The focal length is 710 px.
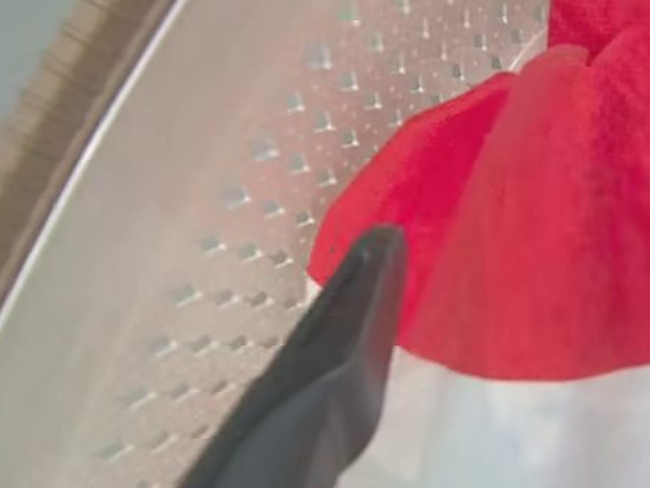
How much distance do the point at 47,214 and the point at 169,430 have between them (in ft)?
0.255

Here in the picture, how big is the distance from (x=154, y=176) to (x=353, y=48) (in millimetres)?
62

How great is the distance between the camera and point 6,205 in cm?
15.2

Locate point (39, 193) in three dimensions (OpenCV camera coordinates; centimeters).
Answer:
(-5.1, -1.0, 15.6)

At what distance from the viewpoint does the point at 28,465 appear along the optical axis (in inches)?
7.07

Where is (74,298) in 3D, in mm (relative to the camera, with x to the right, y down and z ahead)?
(-50, 11, 174)

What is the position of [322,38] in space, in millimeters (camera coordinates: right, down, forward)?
(0, -53, 189)

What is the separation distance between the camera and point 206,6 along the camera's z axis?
0.160 metres

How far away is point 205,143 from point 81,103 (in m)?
0.033

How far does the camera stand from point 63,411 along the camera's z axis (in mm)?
183

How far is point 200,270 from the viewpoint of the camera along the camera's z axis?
199 millimetres

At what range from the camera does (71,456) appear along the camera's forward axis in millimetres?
189

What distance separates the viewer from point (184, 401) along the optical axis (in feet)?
0.705

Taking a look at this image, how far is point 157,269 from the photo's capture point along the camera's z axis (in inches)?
7.38

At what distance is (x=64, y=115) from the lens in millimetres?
152
